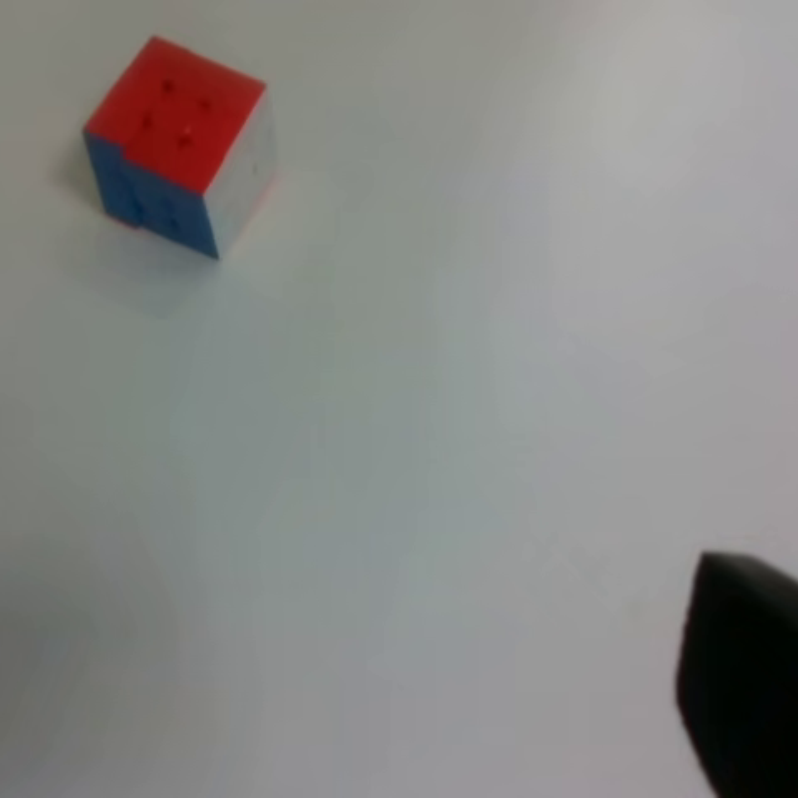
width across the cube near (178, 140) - 8 centimetres.
